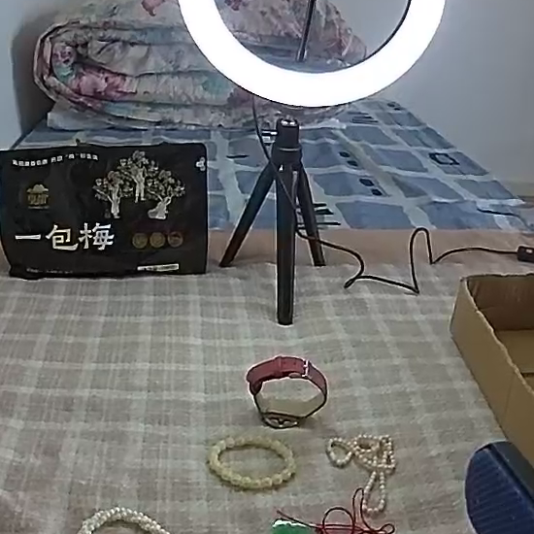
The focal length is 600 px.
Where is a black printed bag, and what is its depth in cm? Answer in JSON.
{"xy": [104, 225], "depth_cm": 63.7}
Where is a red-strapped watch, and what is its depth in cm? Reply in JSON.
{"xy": [288, 388], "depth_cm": 47.2}
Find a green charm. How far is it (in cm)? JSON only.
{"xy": [330, 525], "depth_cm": 35.9}
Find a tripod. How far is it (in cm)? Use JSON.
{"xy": [288, 251], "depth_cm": 59.8}
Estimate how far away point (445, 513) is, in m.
0.367
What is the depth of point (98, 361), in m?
0.520
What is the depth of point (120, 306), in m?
0.603
